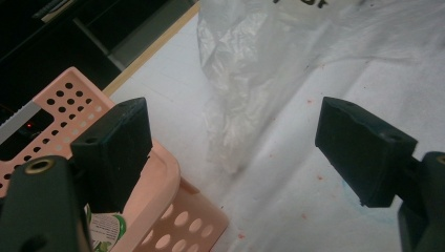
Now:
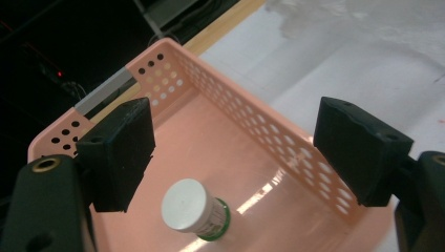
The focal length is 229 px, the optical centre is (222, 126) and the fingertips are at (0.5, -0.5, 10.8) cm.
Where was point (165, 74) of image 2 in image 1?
[78, 102]
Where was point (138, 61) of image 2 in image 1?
[45, 91]
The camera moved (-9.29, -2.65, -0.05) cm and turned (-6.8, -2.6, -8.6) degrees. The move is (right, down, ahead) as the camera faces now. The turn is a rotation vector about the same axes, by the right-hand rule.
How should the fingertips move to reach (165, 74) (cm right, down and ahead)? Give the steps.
Match in image 1: (78, 102)
Lens distortion: small
Corrected for the turn = (78, 102) rotated by (6.8, 2.6, 8.6) degrees = (96, 54)
Shift in x = 96 − 165 = -69 px
Pixels from centre = 96 − 222 = -126 px
Depth = (focal length × move right − pixels from centre × move ahead) / shift = (229 × (-9.29) − (-126) × (-0.05)) / (-69) = (-2127.41 − 6.3) / (-69) = -2133.71 / (-69) = 30.9 cm
Right of the camera = (x − centre x) × depth / focal length = (165 − 222) × 30.9 / 229 = -7.7 cm
Down from the camera = (y − centre y) × depth / focal length = (74 − 126) × 30.9 / 229 = -7.0 cm
Offset = (right, down, depth) − fingertips = (-7.7, -7.0, 30.9) − (0.5, -0.5, 10.8) = (-8.2, -6.5, 20.1) cm
Between the fingers? no
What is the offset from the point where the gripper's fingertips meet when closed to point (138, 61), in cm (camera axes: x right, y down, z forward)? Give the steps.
Match in image 1: (45, 91)
Lens distortion: small
Corrected for the turn = (45, 91) rotated by (6.8, 2.6, 8.6) degrees = (65, 39)
Shift in x = 65 − 138 = -73 px
Pixels from centre = 65 − 222 = -157 px
Depth = (focal length × move right − pixels from centre × move ahead) / shift = (229 × (-9.29) − (-157) × (-0.05)) / (-73) = (-2127.41 − 7.85) / (-73) = -2135.26 / (-73) = 29.3 cm
Right of the camera ≈ -11.0 cm
Down from the camera ≈ -8.4 cm
Offset = (right, down, depth) − fingertips = (-11.0, -8.4, 29.3) − (0.5, -0.5, 10.8) = (-11.5, -7.9, 18.5) cm
Between the fingers? no
